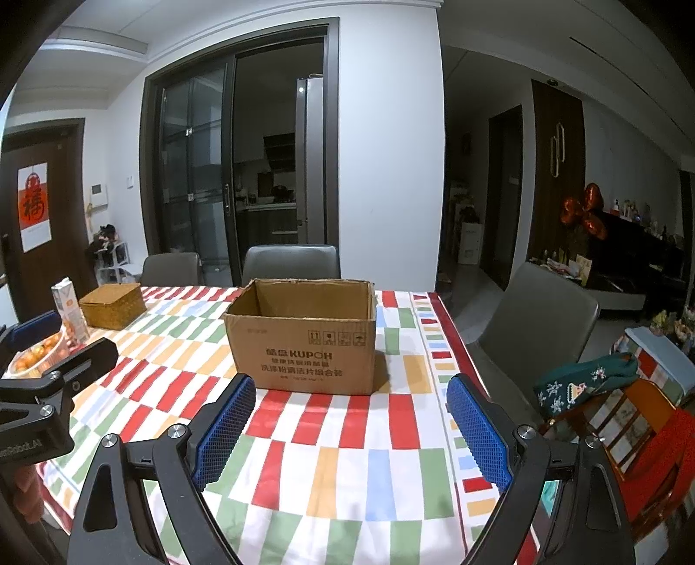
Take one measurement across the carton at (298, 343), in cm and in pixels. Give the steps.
Physical size ≈ 20.5 cm
Opposite edges: (298, 391), (299, 279)
Apparent size = √((299 - 298)² + (391 - 279)²) = 112 px
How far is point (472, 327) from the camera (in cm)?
200.7
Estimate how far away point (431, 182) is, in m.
1.359
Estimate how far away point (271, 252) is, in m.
0.963
